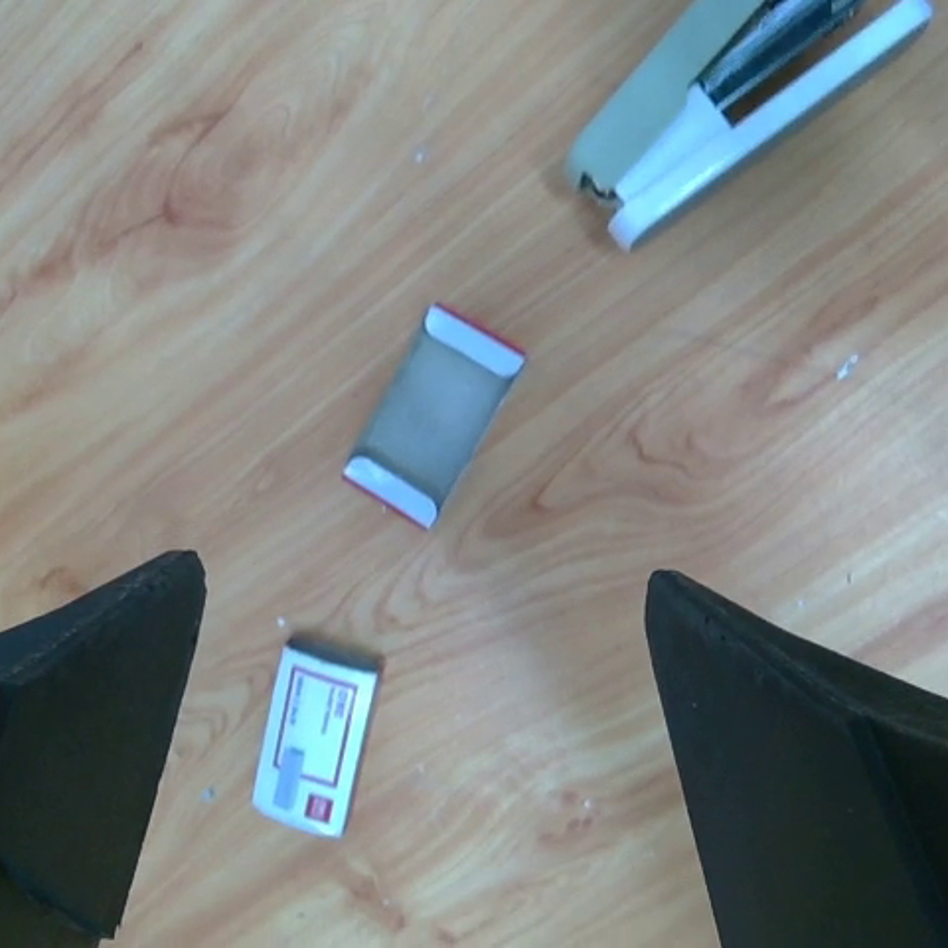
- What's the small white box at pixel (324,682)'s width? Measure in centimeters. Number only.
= 3.8
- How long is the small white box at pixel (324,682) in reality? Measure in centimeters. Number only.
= 7.1
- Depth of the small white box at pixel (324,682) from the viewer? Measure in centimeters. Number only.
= 28.8
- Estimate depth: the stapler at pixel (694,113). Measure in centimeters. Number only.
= 23.2
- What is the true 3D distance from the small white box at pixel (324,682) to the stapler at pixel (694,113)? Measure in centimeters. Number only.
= 22.8
